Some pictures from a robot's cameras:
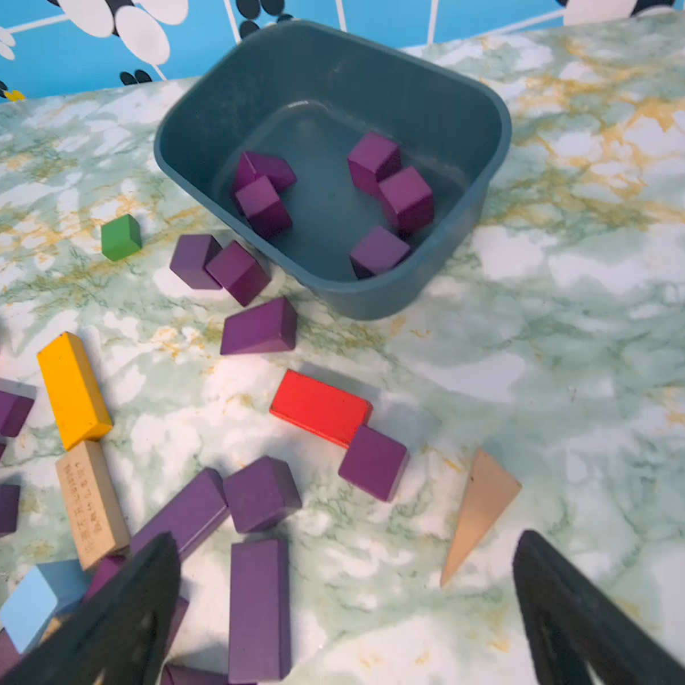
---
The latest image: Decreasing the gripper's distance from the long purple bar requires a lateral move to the left.
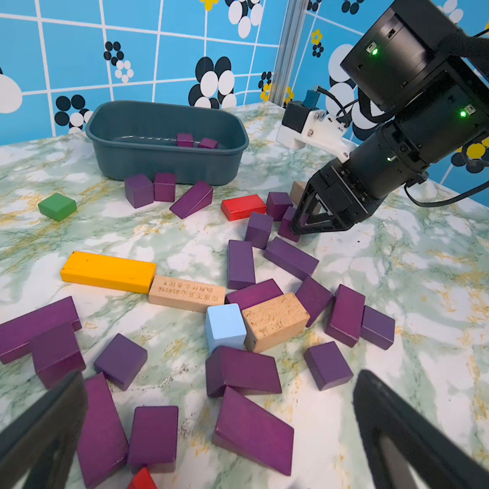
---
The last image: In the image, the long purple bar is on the left.
